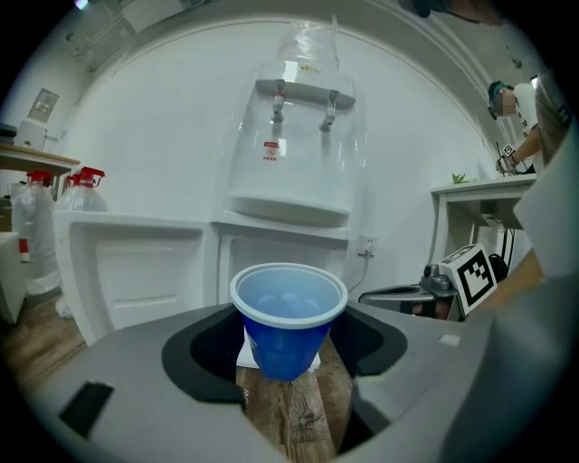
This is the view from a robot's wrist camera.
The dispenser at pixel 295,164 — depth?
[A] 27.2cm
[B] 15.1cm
A
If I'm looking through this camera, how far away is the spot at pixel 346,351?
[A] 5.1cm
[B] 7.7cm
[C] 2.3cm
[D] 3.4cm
B
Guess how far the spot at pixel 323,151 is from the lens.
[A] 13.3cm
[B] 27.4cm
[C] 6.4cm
B
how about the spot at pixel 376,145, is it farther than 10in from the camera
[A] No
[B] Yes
B
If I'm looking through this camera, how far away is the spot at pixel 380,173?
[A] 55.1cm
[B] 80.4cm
A
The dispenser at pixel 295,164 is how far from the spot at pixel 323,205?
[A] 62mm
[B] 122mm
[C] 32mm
B
